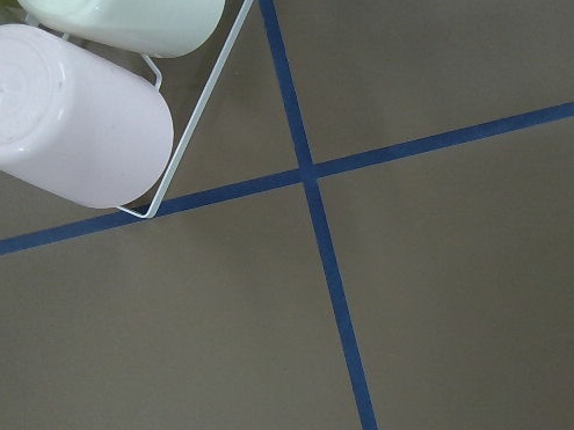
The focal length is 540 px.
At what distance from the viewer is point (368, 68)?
37.1 centimetres

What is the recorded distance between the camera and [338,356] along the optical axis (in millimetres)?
365

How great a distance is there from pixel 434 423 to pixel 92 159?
10.84 inches

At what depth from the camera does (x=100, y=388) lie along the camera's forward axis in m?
0.372

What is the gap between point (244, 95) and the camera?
14.76 inches

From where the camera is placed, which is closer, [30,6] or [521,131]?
[30,6]

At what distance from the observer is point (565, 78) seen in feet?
1.193

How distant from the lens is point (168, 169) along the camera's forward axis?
1.221 ft

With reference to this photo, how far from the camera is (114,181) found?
0.255 m

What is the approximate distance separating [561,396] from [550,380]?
13 millimetres

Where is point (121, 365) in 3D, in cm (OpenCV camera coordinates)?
(-11.3, 10.3, 37.2)

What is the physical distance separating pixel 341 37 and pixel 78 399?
30.7cm

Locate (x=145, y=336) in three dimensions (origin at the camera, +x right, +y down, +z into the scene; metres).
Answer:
(-0.096, 0.083, 0.372)

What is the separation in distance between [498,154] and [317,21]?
6.12 inches

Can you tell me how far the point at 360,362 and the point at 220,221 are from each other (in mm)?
134

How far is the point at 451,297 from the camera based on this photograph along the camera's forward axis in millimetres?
362

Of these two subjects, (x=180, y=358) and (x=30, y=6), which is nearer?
(x=30, y=6)

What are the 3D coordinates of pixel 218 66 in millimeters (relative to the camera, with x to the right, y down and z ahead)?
(-47, -103, 375)

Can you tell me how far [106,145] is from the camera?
238mm

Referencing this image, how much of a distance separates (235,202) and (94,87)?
15.8 centimetres
